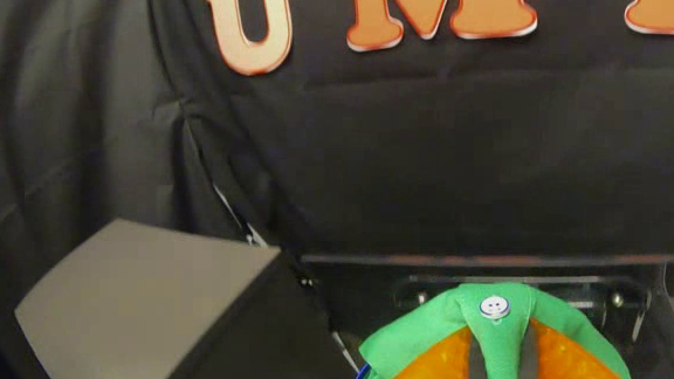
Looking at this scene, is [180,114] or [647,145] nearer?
[647,145]

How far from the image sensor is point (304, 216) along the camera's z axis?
118.1cm

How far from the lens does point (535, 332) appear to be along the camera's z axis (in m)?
0.115

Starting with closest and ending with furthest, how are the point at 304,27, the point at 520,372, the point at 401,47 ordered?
1. the point at 520,372
2. the point at 401,47
3. the point at 304,27

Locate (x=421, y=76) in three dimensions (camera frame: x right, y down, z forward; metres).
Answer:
(0.154, -0.252, 0.706)

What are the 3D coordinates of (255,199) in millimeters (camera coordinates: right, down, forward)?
(-284, 39, 1301)

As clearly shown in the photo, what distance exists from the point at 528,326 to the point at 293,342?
31.0cm

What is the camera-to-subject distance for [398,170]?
0.857 meters

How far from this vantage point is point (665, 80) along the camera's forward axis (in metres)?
0.447

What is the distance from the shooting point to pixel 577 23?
0.493 meters

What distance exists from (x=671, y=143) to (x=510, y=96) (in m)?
0.327

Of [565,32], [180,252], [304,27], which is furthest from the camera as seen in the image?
[304,27]

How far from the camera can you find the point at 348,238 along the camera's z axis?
1.115 meters

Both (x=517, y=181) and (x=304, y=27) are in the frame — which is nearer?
(x=517, y=181)

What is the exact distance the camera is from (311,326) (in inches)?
15.81

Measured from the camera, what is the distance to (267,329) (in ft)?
1.151

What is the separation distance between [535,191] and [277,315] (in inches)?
23.03

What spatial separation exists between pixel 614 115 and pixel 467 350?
641mm

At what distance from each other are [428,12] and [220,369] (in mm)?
694

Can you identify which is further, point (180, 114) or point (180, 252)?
point (180, 114)

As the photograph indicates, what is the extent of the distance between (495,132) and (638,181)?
0.309 metres

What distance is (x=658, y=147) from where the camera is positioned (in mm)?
508

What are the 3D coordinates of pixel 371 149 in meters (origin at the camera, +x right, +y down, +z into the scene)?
(0.076, -0.103, 0.864)
